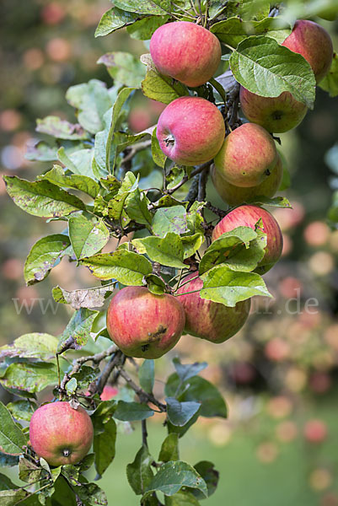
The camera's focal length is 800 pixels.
the leaf at x=272, y=70–the red apple at x=144, y=322 distance (metres) ... 0.256
estimated depth of the red apple at x=144, y=322 (metres) ... 0.702
the leaf at x=272, y=70 depth value (metres) ... 0.727
depth to the spot at pixel x=144, y=221 (metres) ... 0.745
the spot at pixel x=146, y=301 depth (metres) ... 0.708
